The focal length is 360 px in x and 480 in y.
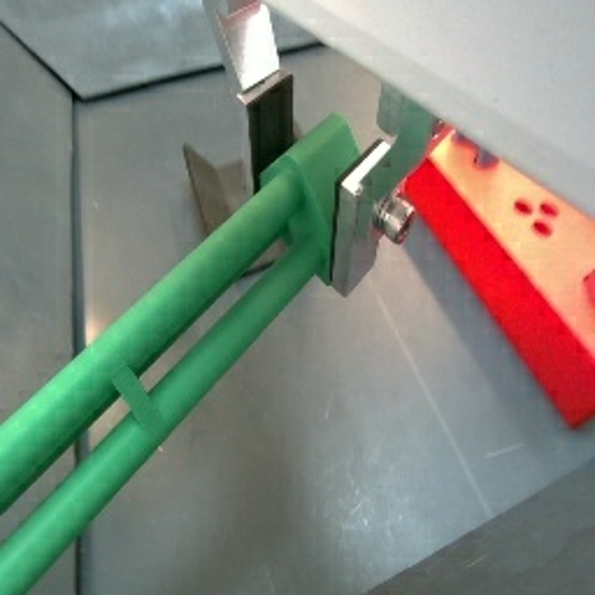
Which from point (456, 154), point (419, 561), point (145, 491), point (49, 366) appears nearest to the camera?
point (419, 561)

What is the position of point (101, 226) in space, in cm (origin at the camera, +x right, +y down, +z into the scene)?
(-19.1, -5.3, 36.2)

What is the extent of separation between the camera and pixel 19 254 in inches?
11.59

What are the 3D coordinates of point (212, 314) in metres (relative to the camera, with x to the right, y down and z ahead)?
(-0.067, 0.011, 0.310)

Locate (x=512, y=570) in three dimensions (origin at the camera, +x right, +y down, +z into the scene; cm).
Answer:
(11.8, 10.9, 19.1)

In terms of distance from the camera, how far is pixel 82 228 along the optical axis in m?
0.36

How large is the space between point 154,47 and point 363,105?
28.4 cm

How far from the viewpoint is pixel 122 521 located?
0.23m

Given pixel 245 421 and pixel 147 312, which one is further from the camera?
pixel 245 421

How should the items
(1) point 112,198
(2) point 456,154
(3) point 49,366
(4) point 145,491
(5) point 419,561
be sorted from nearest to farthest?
1. (5) point 419,561
2. (4) point 145,491
3. (3) point 49,366
4. (2) point 456,154
5. (1) point 112,198

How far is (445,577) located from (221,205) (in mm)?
285

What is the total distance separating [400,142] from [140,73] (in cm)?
47.3

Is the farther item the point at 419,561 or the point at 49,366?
the point at 49,366

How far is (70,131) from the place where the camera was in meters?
0.43

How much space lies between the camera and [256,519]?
9.18 inches

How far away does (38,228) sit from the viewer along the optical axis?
12.64 inches

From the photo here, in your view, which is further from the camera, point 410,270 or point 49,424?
point 410,270

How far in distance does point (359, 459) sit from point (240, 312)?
162 millimetres

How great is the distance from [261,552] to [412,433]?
120 mm

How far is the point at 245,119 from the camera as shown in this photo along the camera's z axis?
0.14m

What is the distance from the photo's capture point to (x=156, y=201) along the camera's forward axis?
38.0 centimetres

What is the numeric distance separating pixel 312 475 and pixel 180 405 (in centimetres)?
15.6

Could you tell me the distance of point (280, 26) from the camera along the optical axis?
20.28 inches
